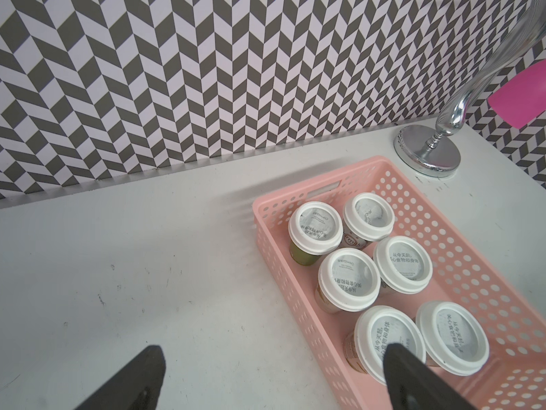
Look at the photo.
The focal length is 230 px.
For alignment with the basket located at (468, 262), the direction of travel is right.
The along-axis distance from the fingertips to the basket located at (468, 262) works out to twenty centimetres.
